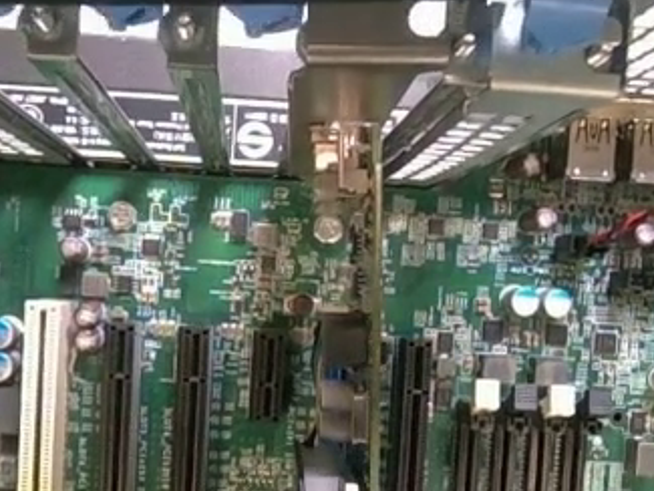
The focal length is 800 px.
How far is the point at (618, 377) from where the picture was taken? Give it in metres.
Its depth is about 0.234 metres.

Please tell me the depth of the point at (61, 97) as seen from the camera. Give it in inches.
I'd say 5.8 inches.

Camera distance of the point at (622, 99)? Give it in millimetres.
It's 199 millimetres away.

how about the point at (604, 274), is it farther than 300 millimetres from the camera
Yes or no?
no

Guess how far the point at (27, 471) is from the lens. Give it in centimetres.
20.3 centimetres or so.

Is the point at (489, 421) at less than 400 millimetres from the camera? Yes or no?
yes

